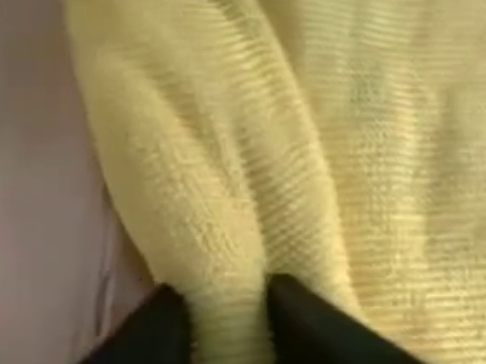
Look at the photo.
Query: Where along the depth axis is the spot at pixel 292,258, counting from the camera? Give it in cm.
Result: 11.0 centimeters
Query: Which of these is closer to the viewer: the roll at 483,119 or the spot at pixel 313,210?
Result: the spot at pixel 313,210
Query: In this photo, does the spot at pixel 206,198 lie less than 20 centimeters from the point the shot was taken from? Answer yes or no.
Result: yes
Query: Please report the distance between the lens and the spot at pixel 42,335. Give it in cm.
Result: 10.1 centimeters
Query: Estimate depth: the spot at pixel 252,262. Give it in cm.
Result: 10.5 centimeters
